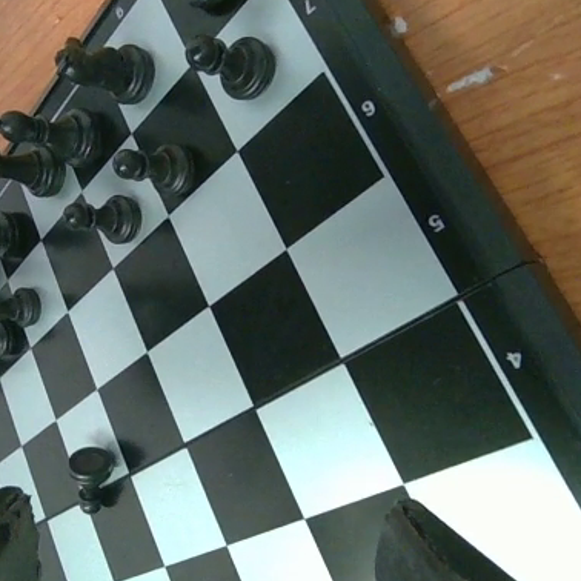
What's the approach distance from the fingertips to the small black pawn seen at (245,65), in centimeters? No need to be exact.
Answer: 9 cm
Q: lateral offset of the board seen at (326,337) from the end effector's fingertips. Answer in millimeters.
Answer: Right: 28 mm
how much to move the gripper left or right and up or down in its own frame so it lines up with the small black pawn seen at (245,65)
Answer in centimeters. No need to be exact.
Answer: Right: 1 cm, up: 6 cm
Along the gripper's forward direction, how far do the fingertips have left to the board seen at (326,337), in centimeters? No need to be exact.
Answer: 6 cm
